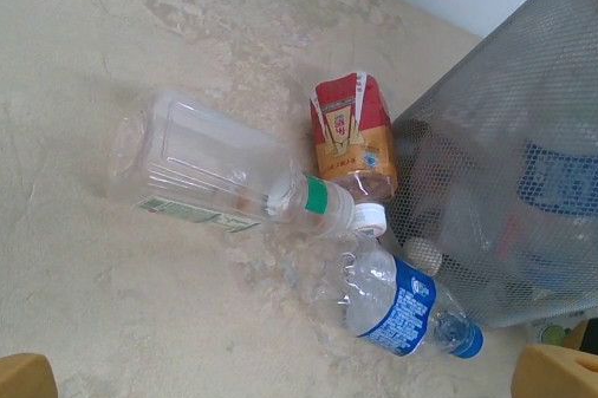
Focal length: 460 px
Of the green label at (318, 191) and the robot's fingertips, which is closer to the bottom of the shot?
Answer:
The robot's fingertips.
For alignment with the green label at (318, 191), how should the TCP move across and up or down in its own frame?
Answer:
Right: 26 millimeters; down: 56 millimeters.
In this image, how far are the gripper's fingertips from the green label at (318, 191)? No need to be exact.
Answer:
215 millimeters.
